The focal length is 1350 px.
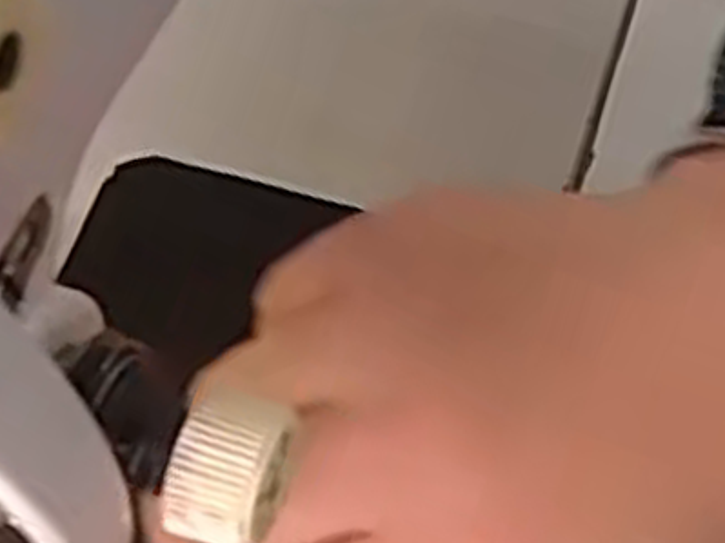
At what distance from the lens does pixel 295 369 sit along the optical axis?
0.804 ft

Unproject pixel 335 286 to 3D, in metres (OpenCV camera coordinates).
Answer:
(-0.005, 0.002, 0.251)

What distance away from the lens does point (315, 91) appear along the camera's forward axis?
1.175ft

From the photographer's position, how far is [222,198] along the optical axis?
0.343 meters

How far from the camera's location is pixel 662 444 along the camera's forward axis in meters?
0.228

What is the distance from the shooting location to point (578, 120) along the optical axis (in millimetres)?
351

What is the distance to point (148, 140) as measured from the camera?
347mm

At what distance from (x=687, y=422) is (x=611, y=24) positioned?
165mm

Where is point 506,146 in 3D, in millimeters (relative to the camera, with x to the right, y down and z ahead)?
(37, -33, 350)

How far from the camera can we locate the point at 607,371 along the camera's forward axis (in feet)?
0.749

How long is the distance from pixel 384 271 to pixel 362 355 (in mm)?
17

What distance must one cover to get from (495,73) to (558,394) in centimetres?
15.1

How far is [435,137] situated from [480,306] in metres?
0.121

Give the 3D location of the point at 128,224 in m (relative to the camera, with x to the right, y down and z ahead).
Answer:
(-0.058, -0.012, 0.340)

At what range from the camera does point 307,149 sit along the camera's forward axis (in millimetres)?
349

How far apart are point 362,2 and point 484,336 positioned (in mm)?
168

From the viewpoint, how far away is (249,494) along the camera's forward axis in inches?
6.97
